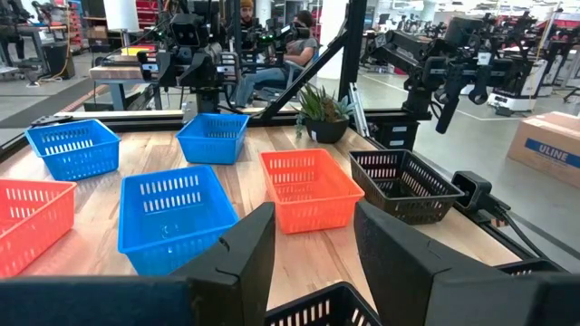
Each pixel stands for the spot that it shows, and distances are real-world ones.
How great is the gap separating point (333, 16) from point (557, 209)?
295.6cm

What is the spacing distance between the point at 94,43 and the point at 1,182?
15.685ft

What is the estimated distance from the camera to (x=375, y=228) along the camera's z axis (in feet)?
0.284

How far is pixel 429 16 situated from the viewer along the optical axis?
353.1 centimetres

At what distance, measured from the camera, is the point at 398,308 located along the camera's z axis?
0.074 m

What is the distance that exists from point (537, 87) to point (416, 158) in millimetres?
4751

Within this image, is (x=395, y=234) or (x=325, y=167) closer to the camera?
(x=395, y=234)

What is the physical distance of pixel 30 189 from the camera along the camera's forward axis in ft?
1.196

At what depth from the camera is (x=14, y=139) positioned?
589 mm

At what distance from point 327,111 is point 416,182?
0.250 meters

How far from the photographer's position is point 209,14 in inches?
21.48

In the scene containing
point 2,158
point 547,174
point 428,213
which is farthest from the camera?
point 547,174

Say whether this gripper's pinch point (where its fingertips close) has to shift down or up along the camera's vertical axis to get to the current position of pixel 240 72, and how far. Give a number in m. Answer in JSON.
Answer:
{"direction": "up", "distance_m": 0.202}

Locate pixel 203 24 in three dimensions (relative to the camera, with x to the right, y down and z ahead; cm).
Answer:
(-16.5, -26.1, 54.0)

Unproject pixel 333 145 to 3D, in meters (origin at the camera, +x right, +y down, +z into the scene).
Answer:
(0.094, -0.048, 0.679)

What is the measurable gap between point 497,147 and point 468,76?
10.666 feet

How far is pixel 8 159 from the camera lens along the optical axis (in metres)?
0.544

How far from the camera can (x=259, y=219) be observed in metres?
0.087

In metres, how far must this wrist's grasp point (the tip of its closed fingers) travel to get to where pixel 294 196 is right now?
0.362

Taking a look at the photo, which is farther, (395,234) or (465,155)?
(465,155)

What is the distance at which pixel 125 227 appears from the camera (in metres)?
0.297

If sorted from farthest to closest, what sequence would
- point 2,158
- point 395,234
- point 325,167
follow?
point 2,158 → point 325,167 → point 395,234

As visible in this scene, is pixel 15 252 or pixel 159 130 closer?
pixel 15 252

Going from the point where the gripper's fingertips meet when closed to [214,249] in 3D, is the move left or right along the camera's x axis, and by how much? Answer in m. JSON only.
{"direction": "left", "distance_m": 0.028}

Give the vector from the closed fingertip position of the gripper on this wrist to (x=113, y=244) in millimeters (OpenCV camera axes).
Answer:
(-227, 77, 243)

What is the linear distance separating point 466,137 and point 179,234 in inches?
156.21

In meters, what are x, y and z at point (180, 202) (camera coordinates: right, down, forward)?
(-0.161, 0.053, 0.423)
